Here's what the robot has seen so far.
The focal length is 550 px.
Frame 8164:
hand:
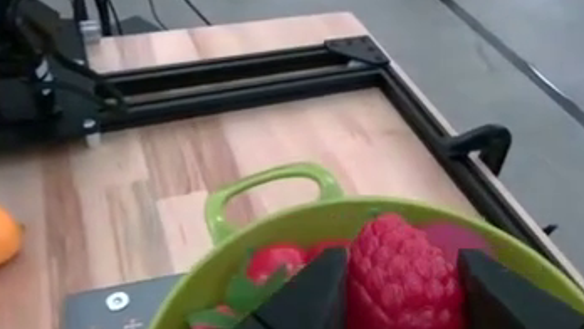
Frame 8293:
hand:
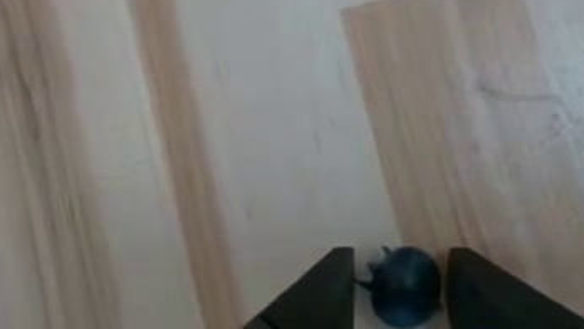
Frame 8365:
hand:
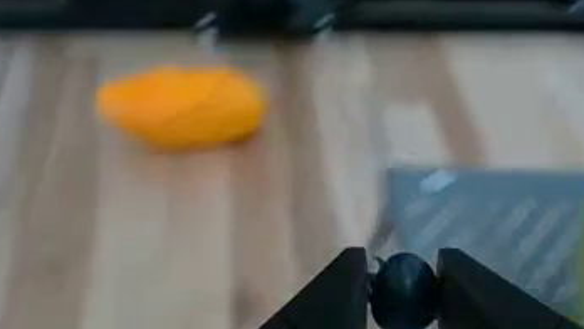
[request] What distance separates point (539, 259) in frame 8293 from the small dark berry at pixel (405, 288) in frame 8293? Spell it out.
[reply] three centimetres
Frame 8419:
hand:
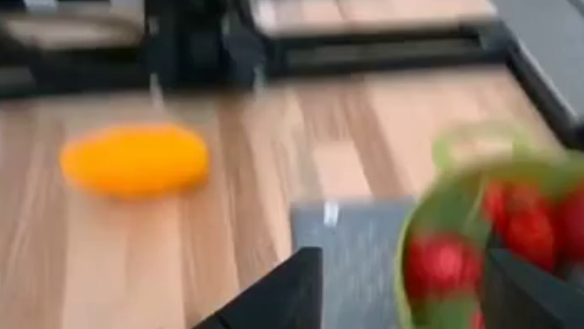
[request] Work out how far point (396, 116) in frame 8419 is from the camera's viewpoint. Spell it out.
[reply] fifty-nine centimetres
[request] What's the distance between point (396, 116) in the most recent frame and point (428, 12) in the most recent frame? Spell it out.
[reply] twenty-two centimetres
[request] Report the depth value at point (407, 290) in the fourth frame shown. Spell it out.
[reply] twenty-one centimetres
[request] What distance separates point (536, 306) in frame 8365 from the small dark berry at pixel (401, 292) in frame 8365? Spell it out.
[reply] three centimetres
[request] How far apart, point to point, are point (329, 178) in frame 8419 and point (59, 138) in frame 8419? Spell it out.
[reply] twenty-six centimetres
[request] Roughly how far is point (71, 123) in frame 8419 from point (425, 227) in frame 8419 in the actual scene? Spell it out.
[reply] forty-four centimetres
